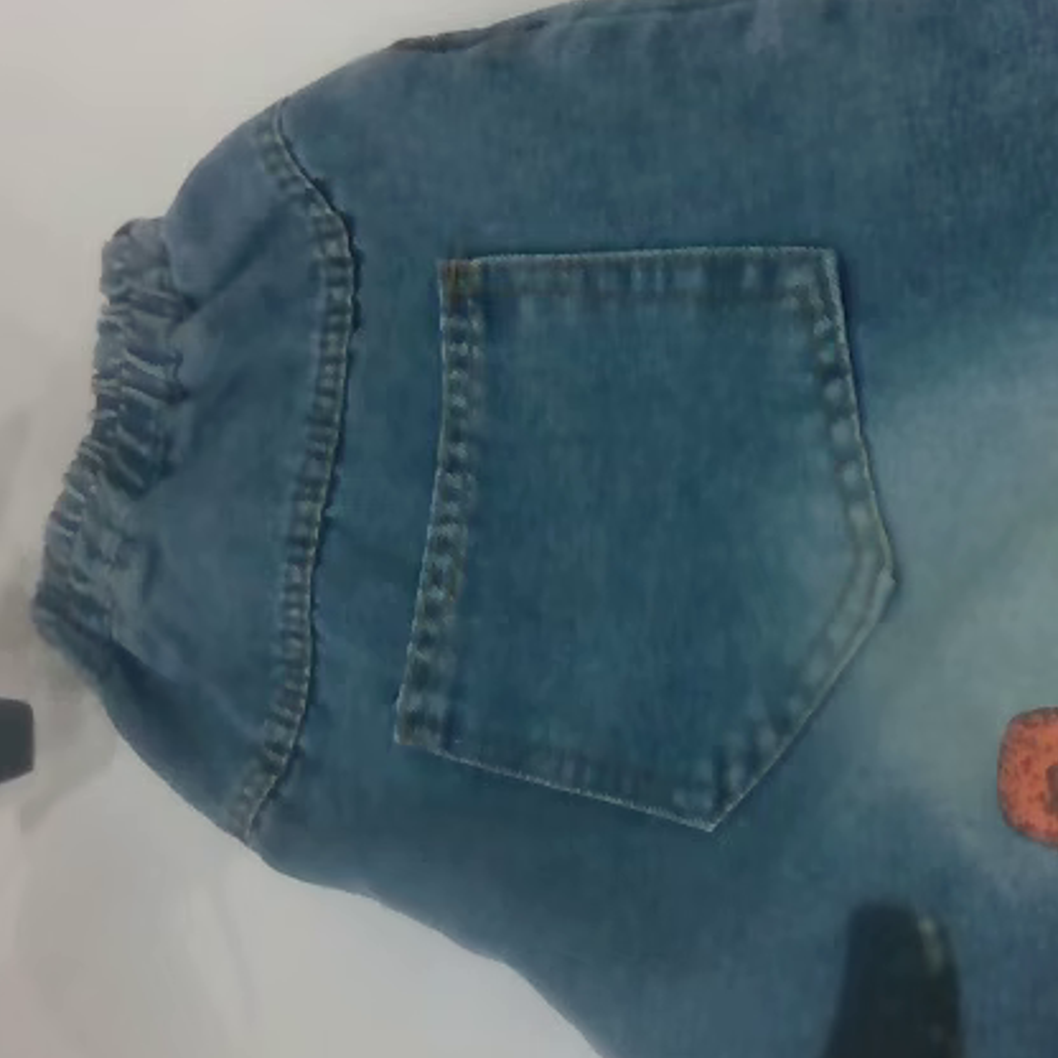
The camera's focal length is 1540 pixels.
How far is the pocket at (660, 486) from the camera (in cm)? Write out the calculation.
Real size ≈ 12.2 cm
Opposite edges: (628, 804), (684, 250)
Size in the image = √((684 − 628)² + (804 − 250)²) = 557 px
Depth = focal length × real size ÷ size in the image = 1540 × 12.2 ÷ 557 = 33.7 cm
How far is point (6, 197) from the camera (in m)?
0.53
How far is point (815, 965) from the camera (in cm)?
30.7
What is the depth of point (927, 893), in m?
0.29
